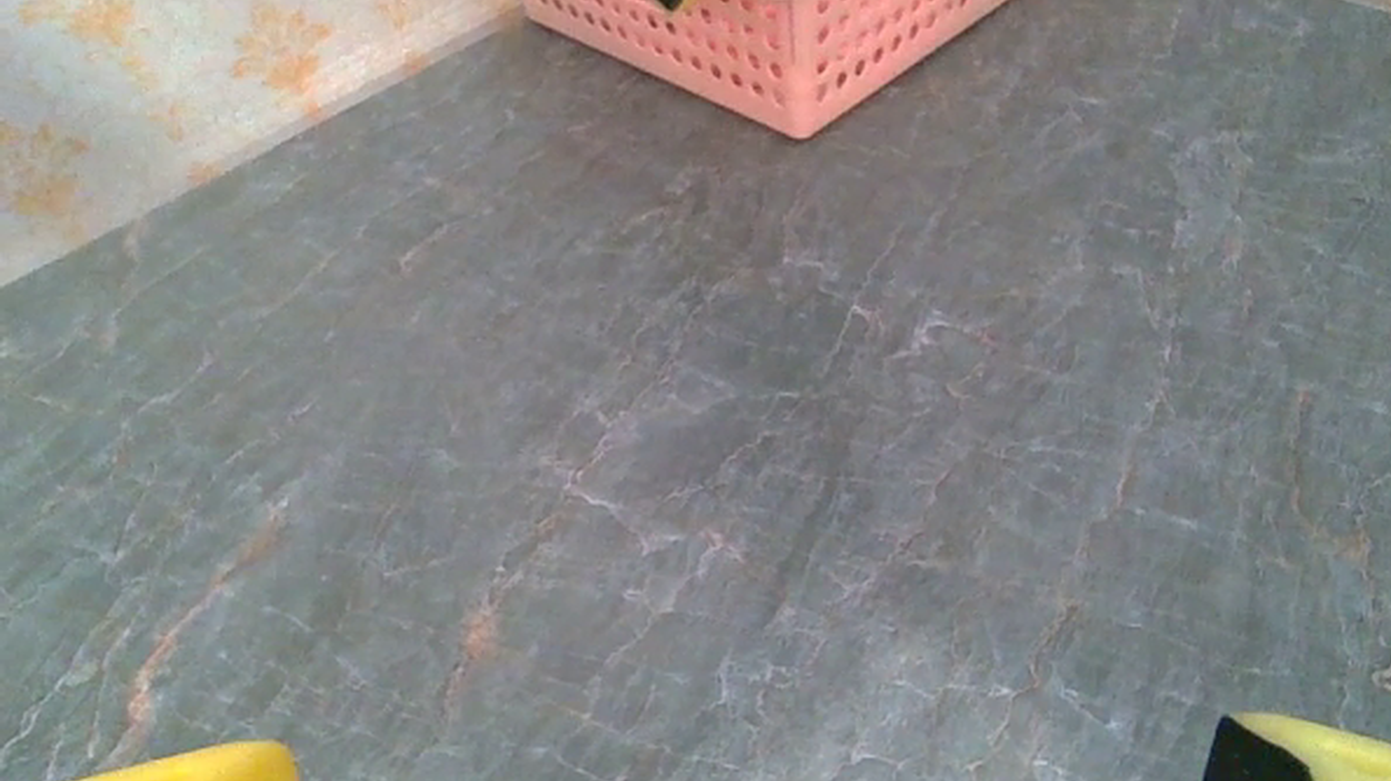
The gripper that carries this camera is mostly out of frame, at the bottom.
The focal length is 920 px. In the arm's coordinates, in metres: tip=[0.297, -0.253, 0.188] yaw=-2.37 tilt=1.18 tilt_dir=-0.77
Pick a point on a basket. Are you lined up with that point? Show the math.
Basket: at (889, 24)
Spot straight below the gripper: below the image
Error right in the image ≈ 0.062 m
Error up in the image ≈ 0.420 m
Image right, in the arm's axes = (cos(yaw), sin(yaw)) = (cos(-2.37), sin(-2.37)) = (-0.717, -0.697)
Image up, in the arm's axes = (-sin(yaw), cos(yaw)) = (0.697, -0.717)
Move = error right × image right + error up × image up = 0.062 × (-0.717, -0.697) + 0.420 × (0.697, -0.717) = (0.248, -0.344) m
New position = tip + move = (0.297, -0.253) + (0.248, -0.344) = (0.545, -0.597) m
Distance to move = √(0.248² + (-0.344)²) = 0.424 m
Lined up (within 0.02 m)? 0.424 ≥ 0.02, so no
